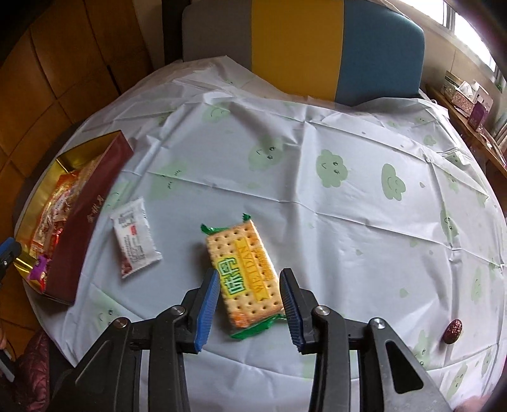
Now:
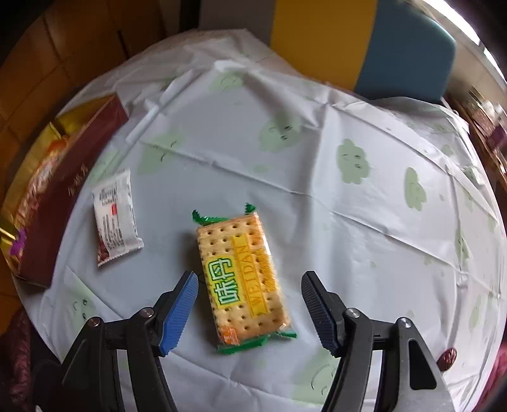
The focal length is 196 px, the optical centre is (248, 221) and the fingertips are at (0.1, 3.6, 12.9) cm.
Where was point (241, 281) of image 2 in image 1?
[245, 274]
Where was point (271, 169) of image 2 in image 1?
[261, 184]
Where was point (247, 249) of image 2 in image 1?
[247, 248]
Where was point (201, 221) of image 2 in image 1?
[208, 232]
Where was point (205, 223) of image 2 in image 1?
[212, 232]
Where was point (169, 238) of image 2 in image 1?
[183, 249]
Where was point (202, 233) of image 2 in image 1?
[210, 240]
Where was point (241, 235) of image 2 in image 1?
[242, 238]
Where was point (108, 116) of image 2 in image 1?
[114, 150]
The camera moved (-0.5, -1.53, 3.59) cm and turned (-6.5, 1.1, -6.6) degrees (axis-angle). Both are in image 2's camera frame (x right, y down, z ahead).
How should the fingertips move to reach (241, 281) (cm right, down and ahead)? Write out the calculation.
In image 1: (245, 274)
Lens distortion: small
With the camera's turn undone = (245, 274) rotated by (6.5, -1.1, 6.6) degrees = (237, 250)
Disparity in y = 250 − 281 = -31 px
Pixels from centre = 250 − 221 = 29 px
Depth = (focal length × move down − pixels from centre × move ahead) ÷ disparity = (196 × (-1.53) − 29 × 3.59) ÷ (-31) = (-299.88 − 104.11) ÷ (-31) = -403.99 ÷ (-31) = 13.0 cm
Right of the camera = (x − centre x) × depth ÷ focal length = (241 − 248) × 13.0 ÷ 196 = -0.5 cm
Down from the camera = (y − centre y) × depth ÷ focal length = (281 − 221) × 13.0 ÷ 196 = 4.0 cm
Offset = (right, down, depth) − fingertips = (-0.5, 4.0, 13.0) − (0.1, 3.6, 12.9) = (-0.6, 0.4, 0.1) cm
Between the fingers? yes
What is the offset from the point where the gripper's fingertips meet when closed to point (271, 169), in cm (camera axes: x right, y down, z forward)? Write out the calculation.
In image 1: (261, 184)
Lens distortion: small
With the camera's turn undone = (261, 184) rotated by (6.5, -1.1, 6.6) degrees = (263, 162)
Disparity in x = 263 − 271 = -8 px, too small to triangulate
Depth ≈ 18.2 cm
Right of the camera ≈ 2.2 cm
Down from the camera ≈ -5.0 cm
Offset = (right, down, depth) − fingertips = (2.2, -5.0, 18.2) − (0.1, 3.6, 12.9) = (2.1, -8.6, 5.3) cm
Between the fingers? no
